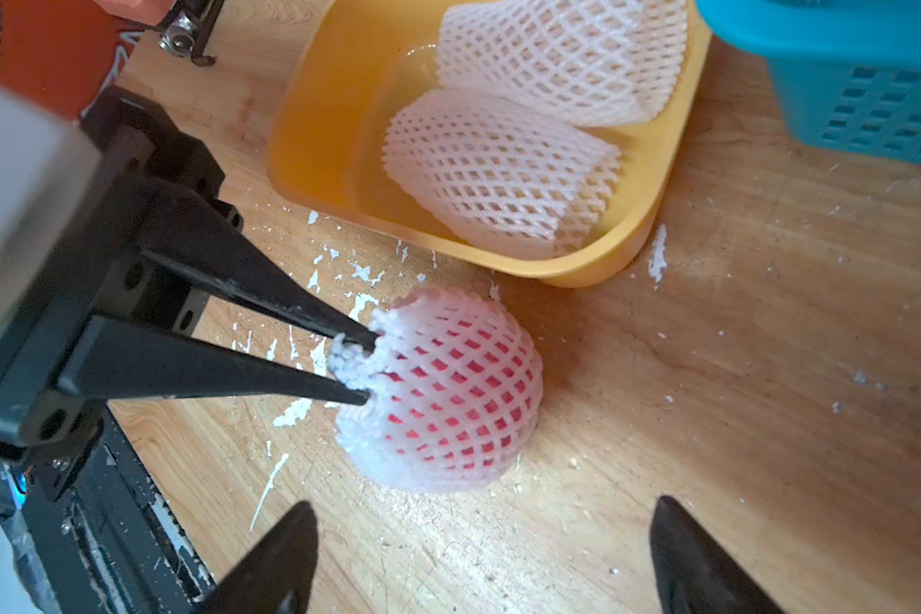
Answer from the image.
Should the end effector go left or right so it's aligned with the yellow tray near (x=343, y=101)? Left.
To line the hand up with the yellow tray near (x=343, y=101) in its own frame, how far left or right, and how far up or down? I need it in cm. 10.6cm left, 5.4cm up.
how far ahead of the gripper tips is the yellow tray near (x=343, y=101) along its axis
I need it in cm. 26.7cm.
